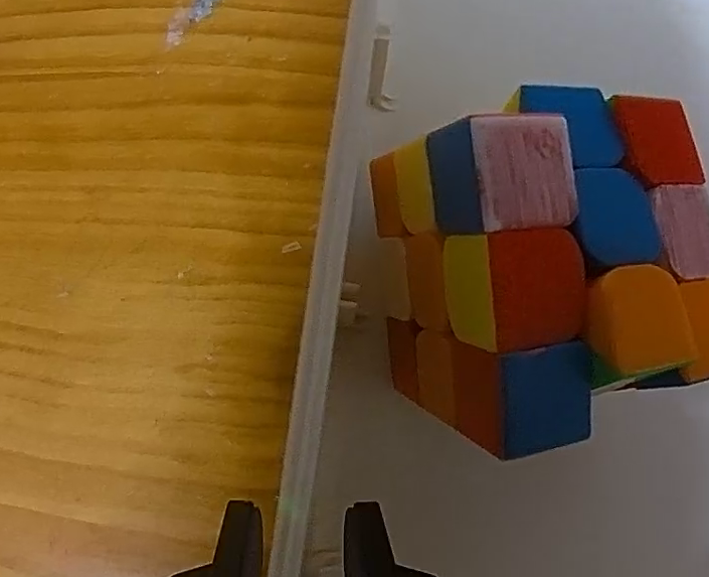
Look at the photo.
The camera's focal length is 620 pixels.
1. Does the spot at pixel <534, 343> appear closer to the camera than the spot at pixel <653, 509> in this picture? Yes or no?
Yes
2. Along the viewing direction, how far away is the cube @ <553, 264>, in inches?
4.7 inches
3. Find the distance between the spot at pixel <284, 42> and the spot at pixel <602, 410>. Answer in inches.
6.5 inches
